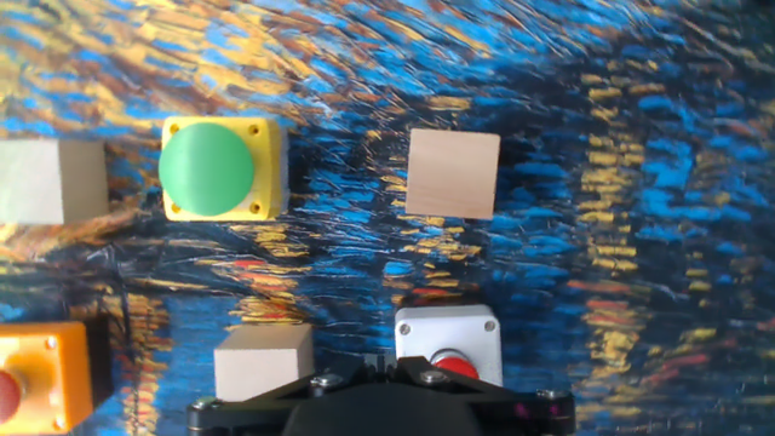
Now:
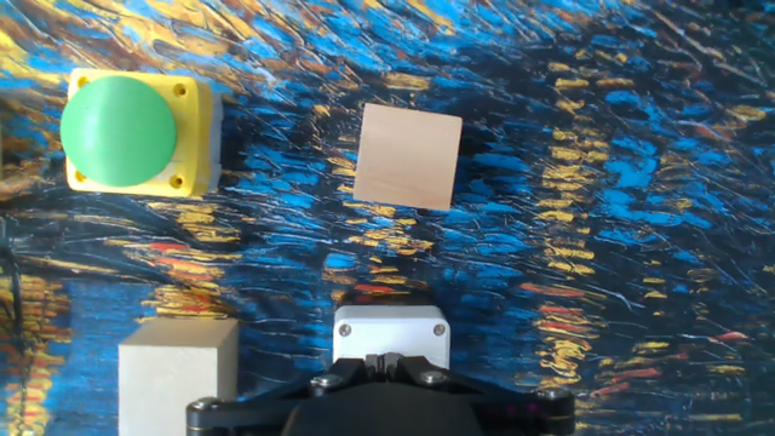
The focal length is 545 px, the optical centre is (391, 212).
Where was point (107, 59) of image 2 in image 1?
[189, 104]
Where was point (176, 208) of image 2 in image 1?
[253, 229]
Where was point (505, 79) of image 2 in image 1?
[541, 93]
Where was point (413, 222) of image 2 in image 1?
[461, 230]
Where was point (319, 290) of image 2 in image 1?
[380, 295]
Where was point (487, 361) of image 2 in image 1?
[540, 354]
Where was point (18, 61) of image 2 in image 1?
[117, 111]
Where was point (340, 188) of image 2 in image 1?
[394, 203]
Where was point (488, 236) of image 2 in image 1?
[533, 239]
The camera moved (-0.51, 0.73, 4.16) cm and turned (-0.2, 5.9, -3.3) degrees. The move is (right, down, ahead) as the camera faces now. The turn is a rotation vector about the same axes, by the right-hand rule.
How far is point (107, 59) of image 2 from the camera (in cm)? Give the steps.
In image 1: (189, 104)
Lens distortion: small
With the camera's turn undone = (189, 104) rotated by (0.2, -5.9, 3.3) degrees = (129, 84)
Shift in y = 84 - 59 = 25 px
Pixels from centre = 84 - 212 = -128 px
Depth = (focal length × move down - pixels from centre × move ahead) / shift = (545 × 0.73 - (-128) × 4.16) / 25 = (397.85 - (-532.48)) / 25 = 930.33 / 25 = 37.2 cm
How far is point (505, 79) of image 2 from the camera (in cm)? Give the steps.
In image 1: (541, 93)
Lens distortion: small
With the camera's turn undone = (541, 93) rotated by (0.2, -5.9, 3.3) degrees = (489, 101)
Shift in y = 101 - 79 = 22 px
Pixels from centre = 101 - 212 = -111 px
Depth = (focal length × move down - pixels from centre × move ahead) / shift = (545 × 0.73 - (-111) × 4.16) / 22 = (397.85 - (-461.76)) / 22 = 859.61 / 22 = 39.1 cm
